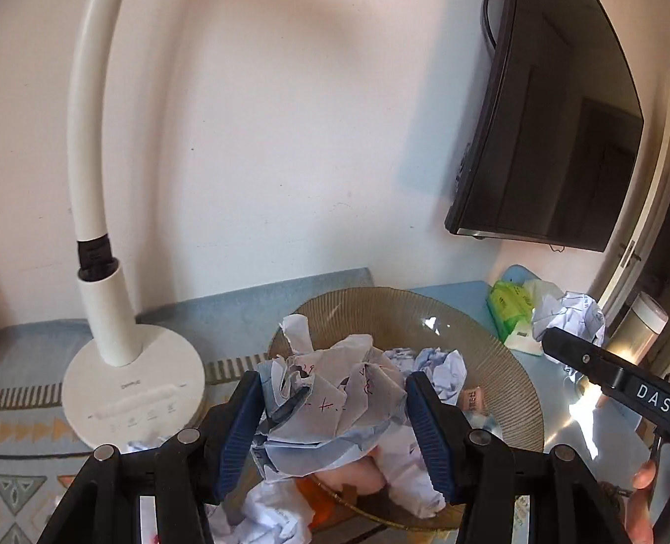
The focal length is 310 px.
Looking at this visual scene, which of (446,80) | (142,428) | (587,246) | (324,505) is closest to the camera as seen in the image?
(324,505)

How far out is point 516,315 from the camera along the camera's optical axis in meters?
0.42

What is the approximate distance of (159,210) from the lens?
0.883 ft

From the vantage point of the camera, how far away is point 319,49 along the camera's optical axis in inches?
9.87

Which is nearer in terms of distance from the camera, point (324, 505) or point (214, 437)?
point (214, 437)

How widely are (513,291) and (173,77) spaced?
0.59 m

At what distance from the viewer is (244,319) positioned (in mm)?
361

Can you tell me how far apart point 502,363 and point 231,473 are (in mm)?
322

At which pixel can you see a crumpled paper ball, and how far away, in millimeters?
[330, 408], 103 millimeters

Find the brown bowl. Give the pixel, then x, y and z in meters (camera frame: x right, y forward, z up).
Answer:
(508, 363), at (0.196, 0.292, -0.099)

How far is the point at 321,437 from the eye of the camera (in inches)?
4.08

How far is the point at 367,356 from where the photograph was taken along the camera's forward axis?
115 millimetres

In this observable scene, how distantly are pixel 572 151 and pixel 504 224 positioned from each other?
0.715ft

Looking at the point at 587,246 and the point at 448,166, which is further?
the point at 587,246

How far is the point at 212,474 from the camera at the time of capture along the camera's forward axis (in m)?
0.06

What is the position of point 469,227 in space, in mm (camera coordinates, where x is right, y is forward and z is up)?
(159, 335, 55)

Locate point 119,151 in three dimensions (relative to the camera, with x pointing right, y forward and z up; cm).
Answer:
(-20.0, 21.7, 11.8)

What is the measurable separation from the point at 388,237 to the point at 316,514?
36.1 centimetres

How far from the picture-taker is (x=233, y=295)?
36.4 cm
